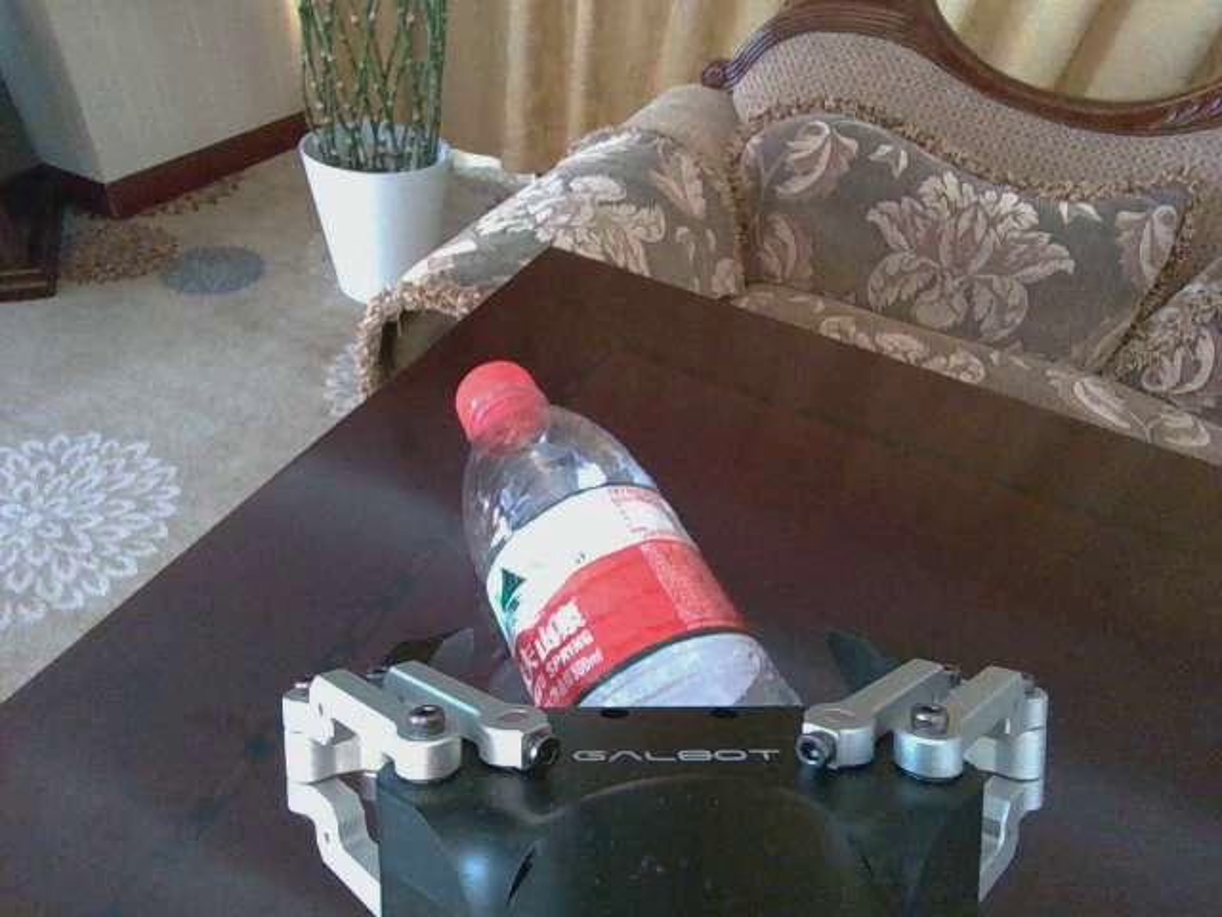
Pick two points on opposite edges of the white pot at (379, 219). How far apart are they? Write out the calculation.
Actual span ≈ 26.7 cm
Edge pixels: (319, 216), (439, 223)
Apparent span = √((439 - 319)² + (223 - 216)²) = 120 px
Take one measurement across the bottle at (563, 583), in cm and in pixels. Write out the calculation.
Actual span ≈ 6.0 cm
Edge pixels: (500, 625), (672, 511)
Apparent span = √((672 - 500)² + (625 - 511)²) = 206 px
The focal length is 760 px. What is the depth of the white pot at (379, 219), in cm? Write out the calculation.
Depth = focal length × actual span / apparent span = 760 × 26.7 / 120 = 169.1 cm
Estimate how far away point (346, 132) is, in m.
1.650
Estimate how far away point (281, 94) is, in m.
2.313
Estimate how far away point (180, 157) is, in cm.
205.5
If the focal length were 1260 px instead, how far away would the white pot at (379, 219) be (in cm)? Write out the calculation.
Depth = focal length × actual span / apparent span = 1260 × 26.7 / 120 = 280.4 cm
